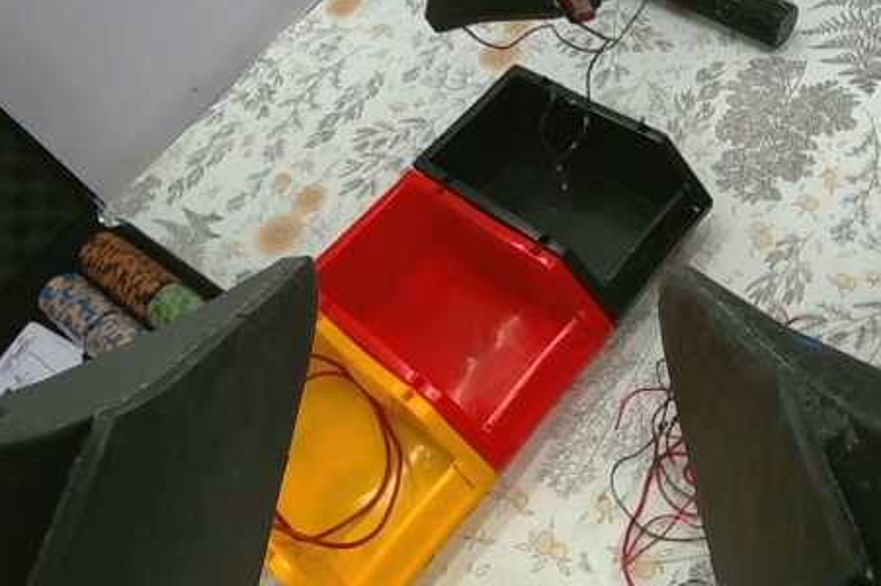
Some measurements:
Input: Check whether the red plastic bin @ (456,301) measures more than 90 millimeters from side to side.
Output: Yes.
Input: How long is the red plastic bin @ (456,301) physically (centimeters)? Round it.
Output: 18 centimeters.
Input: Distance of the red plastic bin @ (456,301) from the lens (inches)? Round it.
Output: 23 inches.
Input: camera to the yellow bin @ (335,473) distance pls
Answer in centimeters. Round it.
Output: 52 centimeters.
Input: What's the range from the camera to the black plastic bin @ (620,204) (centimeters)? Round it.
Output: 60 centimeters.
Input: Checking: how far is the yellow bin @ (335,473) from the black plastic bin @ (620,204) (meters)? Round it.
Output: 0.29 meters.
